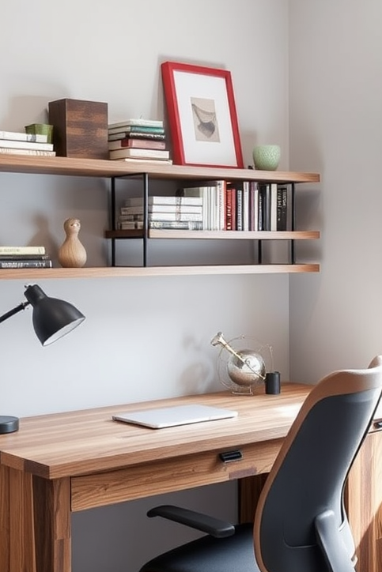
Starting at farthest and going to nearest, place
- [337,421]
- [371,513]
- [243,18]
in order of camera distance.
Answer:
[243,18]
[371,513]
[337,421]

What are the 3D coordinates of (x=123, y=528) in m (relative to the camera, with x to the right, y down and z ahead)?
(-0.23, 0.84, 3.33)

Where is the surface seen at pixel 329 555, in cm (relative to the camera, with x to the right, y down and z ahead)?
(33, 63, 226)

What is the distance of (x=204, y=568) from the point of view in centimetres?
245

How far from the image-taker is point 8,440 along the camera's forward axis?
105 inches

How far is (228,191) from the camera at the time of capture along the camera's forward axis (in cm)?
340

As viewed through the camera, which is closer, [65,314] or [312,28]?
[65,314]

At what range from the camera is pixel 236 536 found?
2717 mm

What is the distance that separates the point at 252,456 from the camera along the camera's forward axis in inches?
112

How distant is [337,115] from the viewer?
370 cm

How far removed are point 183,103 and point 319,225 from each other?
0.73 m

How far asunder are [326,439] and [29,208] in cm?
132

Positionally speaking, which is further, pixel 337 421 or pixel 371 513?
pixel 371 513

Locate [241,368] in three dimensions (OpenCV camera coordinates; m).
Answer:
(0.18, 0.30, 3.51)

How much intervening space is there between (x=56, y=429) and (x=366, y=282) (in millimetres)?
1362

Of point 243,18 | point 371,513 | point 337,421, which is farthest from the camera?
point 243,18

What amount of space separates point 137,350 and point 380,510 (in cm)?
99

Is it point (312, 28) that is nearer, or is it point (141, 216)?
point (141, 216)

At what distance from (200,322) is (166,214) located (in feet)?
1.90

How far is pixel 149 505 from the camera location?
3425 millimetres

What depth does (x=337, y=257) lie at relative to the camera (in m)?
3.71

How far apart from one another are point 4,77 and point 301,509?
1.63 metres

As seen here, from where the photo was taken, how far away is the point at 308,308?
3839mm
